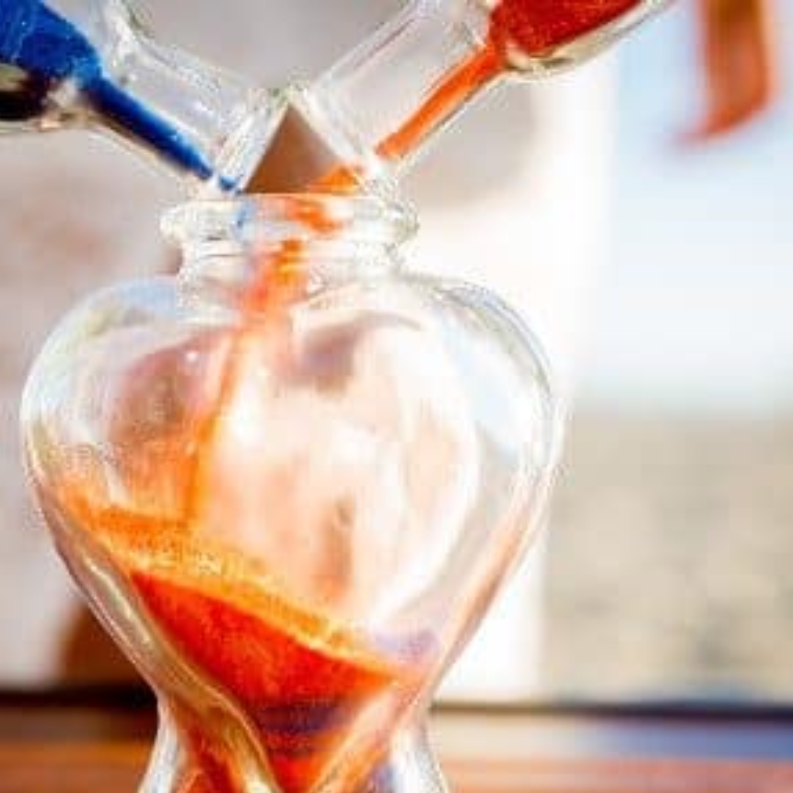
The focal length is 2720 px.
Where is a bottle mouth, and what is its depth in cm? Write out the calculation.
Pixel: (288, 219)
Edge pixels: (161, 219), (415, 219)
Size in the image = 415 - 161 = 254 px
Physical size ≈ 5.3 cm
Distance from the camera = focal length · physical size / size in the image = 2720 · 5.3 / 254 = 56.8 cm
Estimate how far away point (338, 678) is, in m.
0.55
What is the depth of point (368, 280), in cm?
57.8
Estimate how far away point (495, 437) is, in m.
0.57
